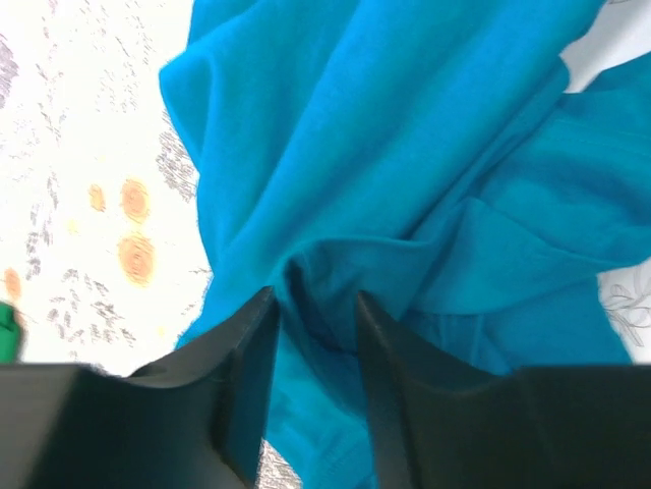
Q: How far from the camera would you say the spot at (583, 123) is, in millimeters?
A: 131 millimeters
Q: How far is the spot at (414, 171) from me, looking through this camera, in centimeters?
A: 13.2 centimeters
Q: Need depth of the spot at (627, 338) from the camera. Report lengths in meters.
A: 0.160 meters
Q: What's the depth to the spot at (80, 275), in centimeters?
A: 30.2 centimeters
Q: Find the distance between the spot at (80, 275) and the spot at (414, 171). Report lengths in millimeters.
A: 276 millimeters
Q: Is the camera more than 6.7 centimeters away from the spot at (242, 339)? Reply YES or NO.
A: YES
